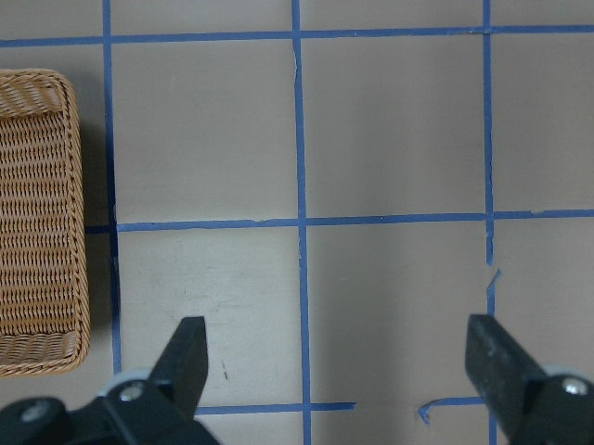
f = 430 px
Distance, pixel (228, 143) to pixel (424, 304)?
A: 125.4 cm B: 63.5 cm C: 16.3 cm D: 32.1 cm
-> D
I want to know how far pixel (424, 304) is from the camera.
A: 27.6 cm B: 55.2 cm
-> B
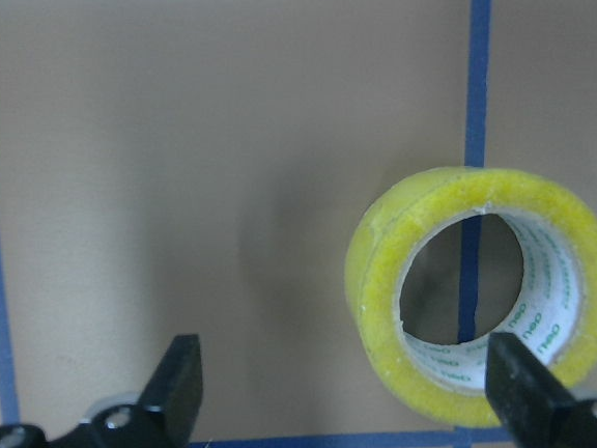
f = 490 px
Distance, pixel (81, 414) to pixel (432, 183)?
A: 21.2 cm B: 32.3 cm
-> A
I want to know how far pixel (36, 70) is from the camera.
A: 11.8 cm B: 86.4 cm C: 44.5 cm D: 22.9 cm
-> D
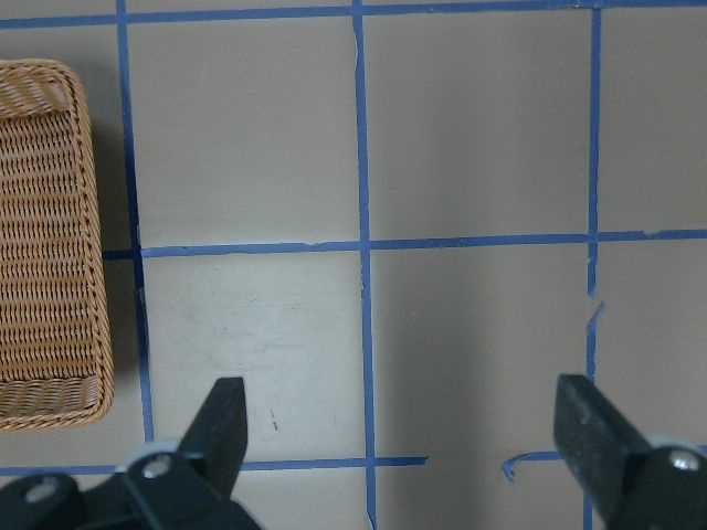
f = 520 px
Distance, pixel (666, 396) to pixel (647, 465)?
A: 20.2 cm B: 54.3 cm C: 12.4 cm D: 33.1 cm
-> B
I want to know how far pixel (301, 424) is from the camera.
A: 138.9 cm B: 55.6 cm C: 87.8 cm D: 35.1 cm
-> B
